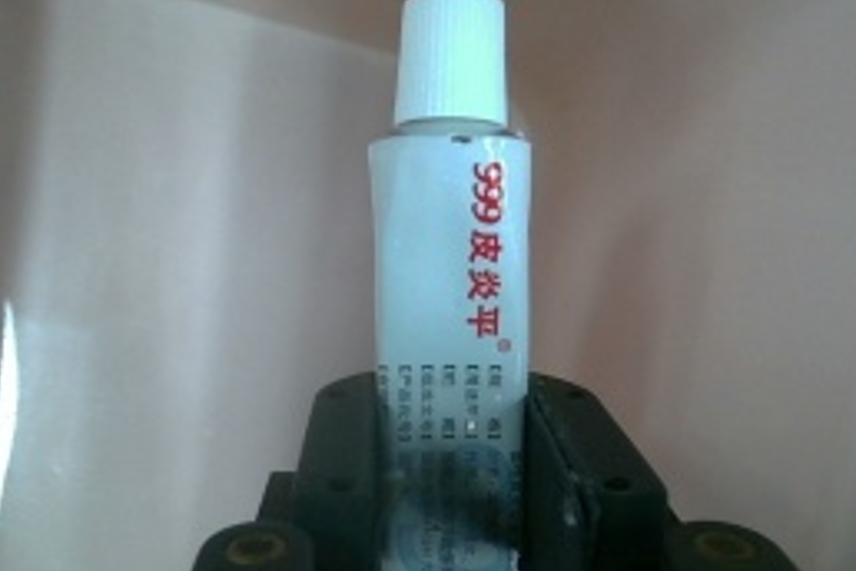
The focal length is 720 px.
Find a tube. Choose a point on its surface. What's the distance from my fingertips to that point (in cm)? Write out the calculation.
Where the fingertips would meet: pixel (443, 436), depth ≈ 11.4 cm
Tube: pixel (449, 240), depth ≈ 9.5 cm
Forward = object depth - fingertip depth = 9.5 - 11.4 = -1.9 cm
Right of the fingertips ≈ -0.1 cm
Down from the fingertips ≈ -2.7 cm
Distance = √(forward² + right² + down²) = √((-1.9)² + (-0.1)² + (-2.7)²) = 3.3 cm
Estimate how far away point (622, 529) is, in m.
0.07
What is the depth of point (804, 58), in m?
0.11
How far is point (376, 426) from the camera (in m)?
0.09
